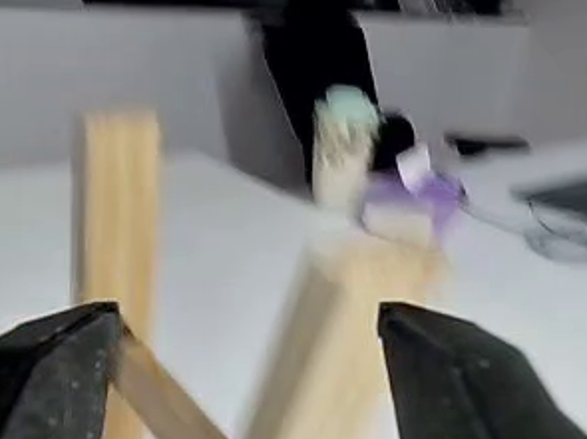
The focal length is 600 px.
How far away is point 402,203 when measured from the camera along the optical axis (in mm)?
782

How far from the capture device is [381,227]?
78.8cm

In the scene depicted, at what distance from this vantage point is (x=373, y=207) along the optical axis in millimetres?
799

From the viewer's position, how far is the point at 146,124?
0.244 metres

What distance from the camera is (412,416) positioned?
85mm
